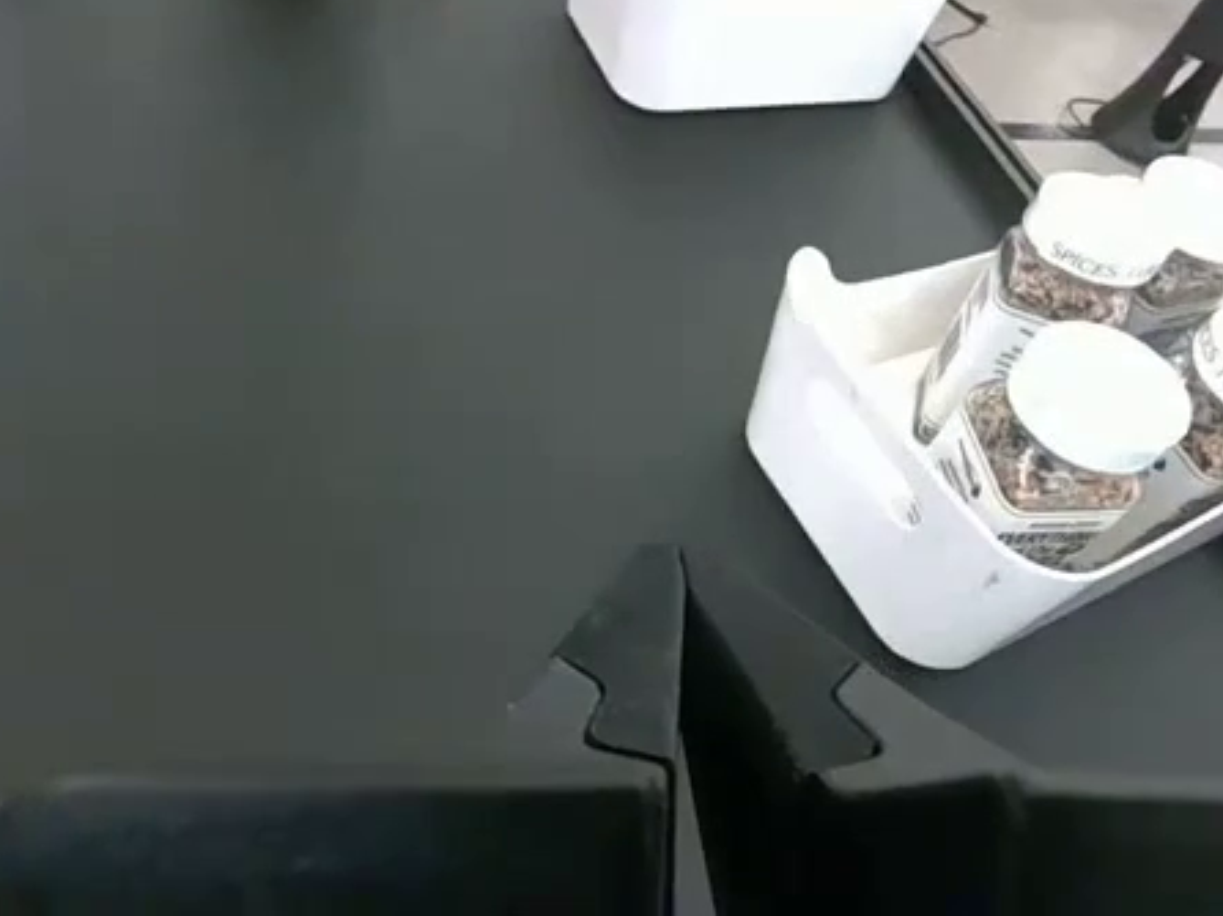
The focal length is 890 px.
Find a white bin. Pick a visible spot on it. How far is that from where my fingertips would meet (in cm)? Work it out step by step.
Where the fingertips would meet: at (684, 579), depth ≈ 10.9 cm
White bin: at (708, 39), depth ≈ 45.6 cm
Ahead = object depth - fingertip depth = 45.6 - 10.9 = 34.7 cm
Right of the fingertips ≈ 4.7 cm
Down from the fingertips ≈ -21.8 cm
Distance = sqrt(ahead^2 + right^2 + down^2) = sqrt(34.7^2 + 4.7^2 + (-21.8)^2) = 41.2 cm
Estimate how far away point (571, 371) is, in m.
0.36
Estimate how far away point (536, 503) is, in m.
0.32
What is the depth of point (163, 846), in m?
0.03
